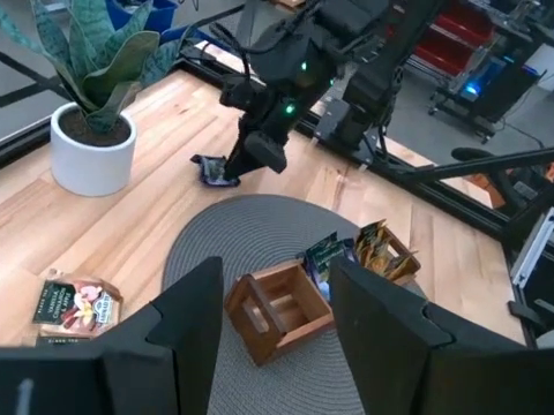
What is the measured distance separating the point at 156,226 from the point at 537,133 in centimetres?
436.1

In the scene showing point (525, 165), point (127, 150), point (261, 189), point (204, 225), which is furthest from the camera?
point (525, 165)

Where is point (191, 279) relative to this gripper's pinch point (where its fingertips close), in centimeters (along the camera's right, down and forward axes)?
(-2.0, -0.3, -2.4)

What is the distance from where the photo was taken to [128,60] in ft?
1.04

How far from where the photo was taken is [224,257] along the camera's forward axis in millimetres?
455

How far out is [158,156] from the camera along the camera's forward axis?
0.54m

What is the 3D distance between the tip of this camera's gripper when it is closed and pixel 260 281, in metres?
0.29

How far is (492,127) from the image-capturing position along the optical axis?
384.3 centimetres

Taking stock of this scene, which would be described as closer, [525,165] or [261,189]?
[261,189]

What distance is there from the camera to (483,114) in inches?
150.27

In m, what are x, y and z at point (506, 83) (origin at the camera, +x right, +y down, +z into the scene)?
(2.105, -1.147, 3.633)

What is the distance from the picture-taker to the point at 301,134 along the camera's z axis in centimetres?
75.4

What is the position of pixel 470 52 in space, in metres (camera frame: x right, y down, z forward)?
(1.847, -1.493, 3.752)

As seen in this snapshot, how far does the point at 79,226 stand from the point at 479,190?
2.751ft

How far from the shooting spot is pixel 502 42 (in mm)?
3628

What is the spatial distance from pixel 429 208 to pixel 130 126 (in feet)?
1.88

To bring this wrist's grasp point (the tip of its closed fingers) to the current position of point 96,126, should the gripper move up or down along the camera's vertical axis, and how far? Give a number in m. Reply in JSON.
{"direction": "up", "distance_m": 0.112}

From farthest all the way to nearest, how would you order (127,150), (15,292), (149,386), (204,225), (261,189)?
(261,189), (204,225), (127,150), (15,292), (149,386)

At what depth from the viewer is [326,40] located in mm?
434

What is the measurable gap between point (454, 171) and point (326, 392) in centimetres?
49.8

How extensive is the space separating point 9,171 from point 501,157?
0.76 meters

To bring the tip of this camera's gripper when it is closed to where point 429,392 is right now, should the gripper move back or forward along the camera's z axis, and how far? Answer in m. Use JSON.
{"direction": "back", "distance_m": 0.049}

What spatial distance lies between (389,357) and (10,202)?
1.461 ft

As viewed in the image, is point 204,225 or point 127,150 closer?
point 127,150

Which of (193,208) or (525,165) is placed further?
(525,165)

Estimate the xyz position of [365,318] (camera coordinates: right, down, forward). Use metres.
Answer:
(0.019, 0.024, 0.083)

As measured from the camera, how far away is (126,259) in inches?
15.65
